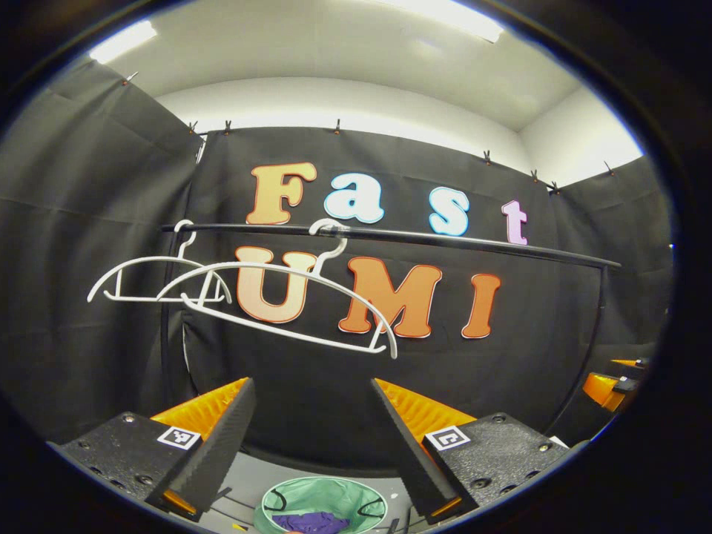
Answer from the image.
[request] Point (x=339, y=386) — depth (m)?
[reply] 0.868 meters.
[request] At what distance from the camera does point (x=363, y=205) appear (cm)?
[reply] 82.5 centimeters.
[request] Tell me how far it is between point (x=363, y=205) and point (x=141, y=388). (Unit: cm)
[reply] 119.8 centimeters.
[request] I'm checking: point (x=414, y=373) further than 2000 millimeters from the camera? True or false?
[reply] False.
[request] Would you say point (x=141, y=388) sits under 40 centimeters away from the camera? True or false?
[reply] False.
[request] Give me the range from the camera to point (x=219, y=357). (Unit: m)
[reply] 0.823 meters.
